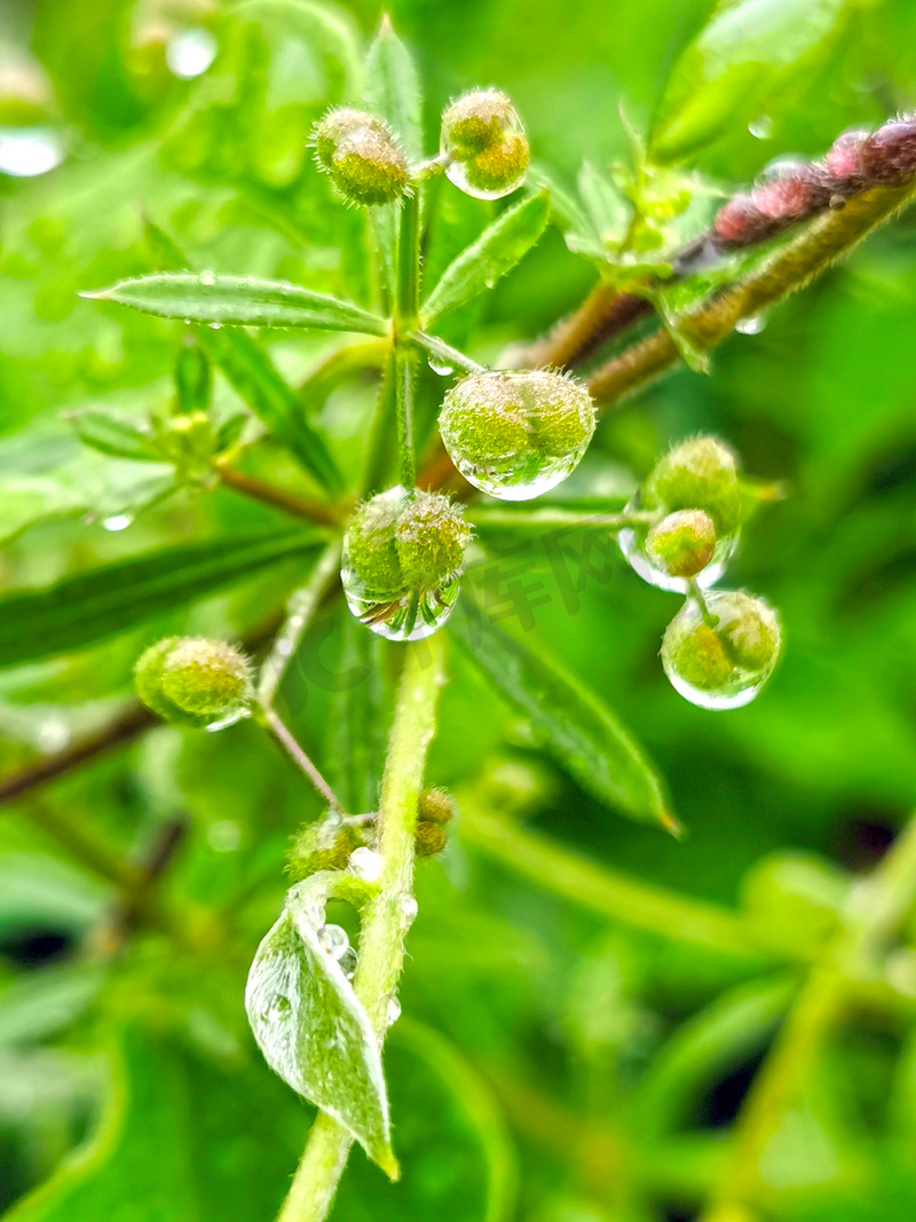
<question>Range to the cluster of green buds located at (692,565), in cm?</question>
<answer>The depth is 6.4 centimetres.</answer>
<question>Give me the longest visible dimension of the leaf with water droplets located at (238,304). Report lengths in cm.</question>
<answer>Maybe 1.0 centimetres.</answer>
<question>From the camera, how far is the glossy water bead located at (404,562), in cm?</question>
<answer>It's roughly 6.0 centimetres from the lens.</answer>
